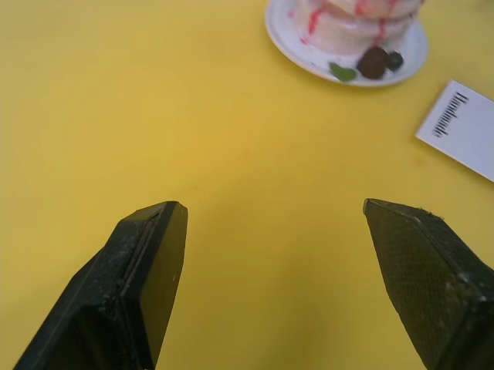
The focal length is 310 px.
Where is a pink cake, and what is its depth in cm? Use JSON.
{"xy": [345, 27], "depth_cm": 19.5}
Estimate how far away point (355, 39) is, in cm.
19.9
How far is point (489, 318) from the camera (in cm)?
5.5
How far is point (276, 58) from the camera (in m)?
0.208
